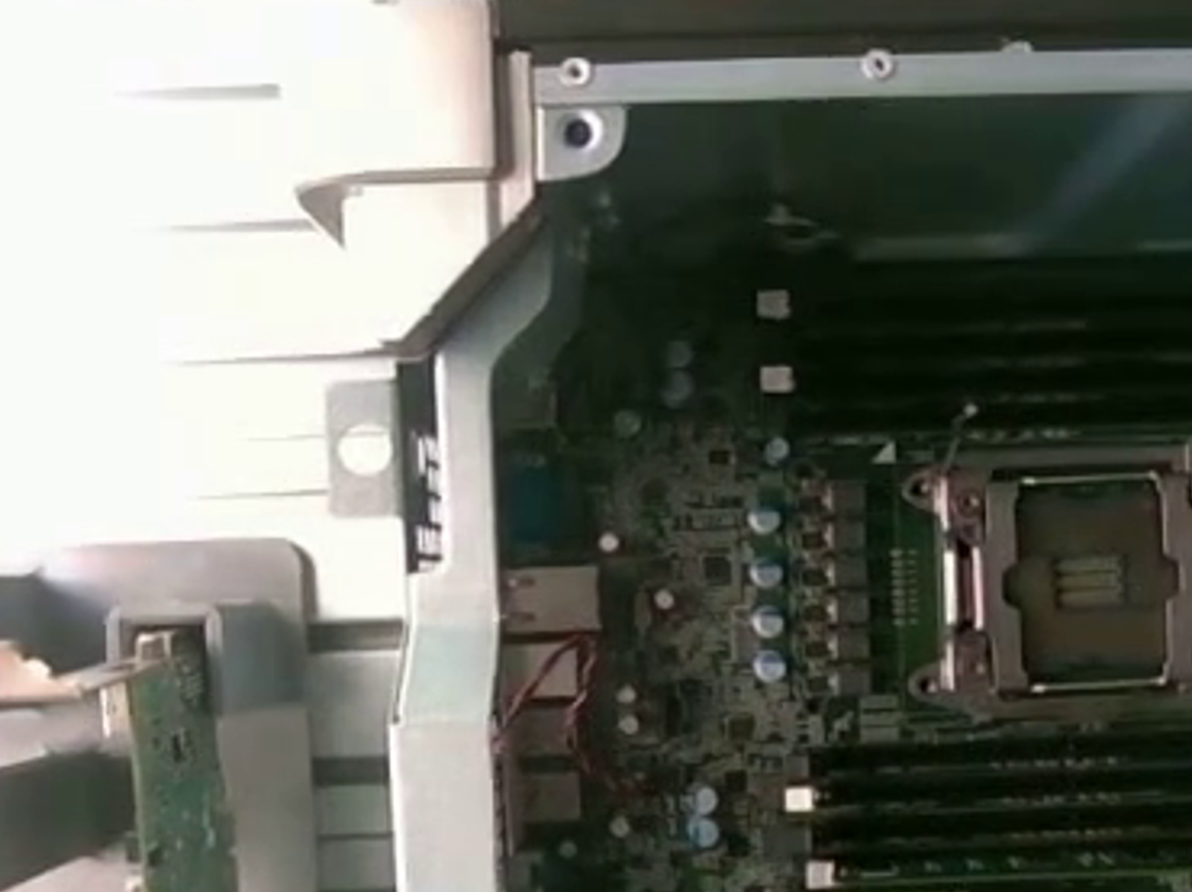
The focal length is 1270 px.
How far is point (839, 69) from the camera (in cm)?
20.7
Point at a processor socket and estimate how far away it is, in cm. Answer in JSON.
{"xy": [1087, 558], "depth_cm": 35.9}
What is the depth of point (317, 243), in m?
0.370
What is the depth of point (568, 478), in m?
0.354
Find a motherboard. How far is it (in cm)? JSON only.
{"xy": [1029, 719], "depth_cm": 36.0}
